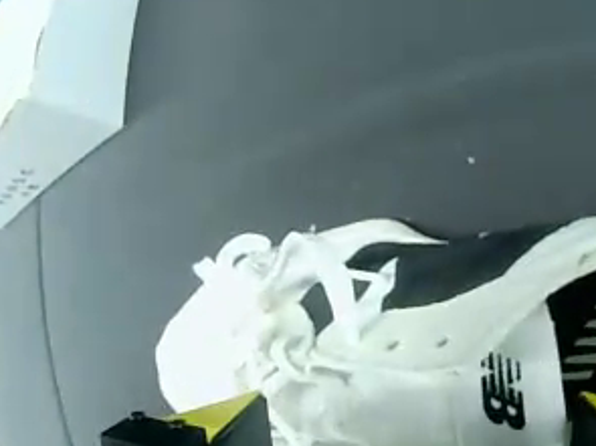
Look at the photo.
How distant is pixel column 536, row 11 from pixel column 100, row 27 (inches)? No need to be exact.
13
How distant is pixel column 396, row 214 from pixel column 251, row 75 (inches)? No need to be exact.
5
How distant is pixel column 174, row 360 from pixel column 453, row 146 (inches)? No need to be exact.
7
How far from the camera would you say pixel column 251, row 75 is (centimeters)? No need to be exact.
26
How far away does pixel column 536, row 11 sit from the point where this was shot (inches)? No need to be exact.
7
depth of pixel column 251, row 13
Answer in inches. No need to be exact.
11
